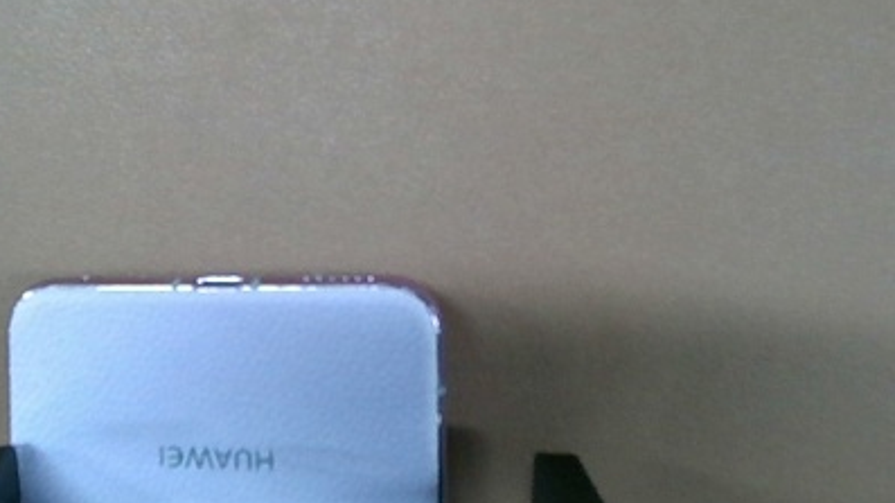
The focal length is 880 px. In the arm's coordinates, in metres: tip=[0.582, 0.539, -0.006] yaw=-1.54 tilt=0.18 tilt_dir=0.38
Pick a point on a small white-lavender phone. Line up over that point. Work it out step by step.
Small white-lavender phone: at (224, 492)
Going straight down, the gripper lands at: (284, 474)
Gap right in the image: about -0.008 m
Gap up in the image: about 0.003 m
Image right, in the arm's axes = (cos(yaw), sin(yaw)) = (cos(-1.54), sin(-1.54)) = (0.031, -1.000)
Image up, in the arm's axes = (-sin(yaw), cos(yaw)) = (1.000, 0.031)
Move = gap right * image right + gap up * image up = -0.008 * (0.031, -1.000) + 0.003 * (1.000, 0.031) = (0.003, 0.008) m
Goal = tip + move = (0.582, 0.539) + (0.003, 0.008) = (0.585, 0.547) m
Length of the move = sqrt(0.003^2 + 0.008^2) = 0.009 m
Lined up before moving (within 0.02 m)? 0.009 < 0.02, so yes
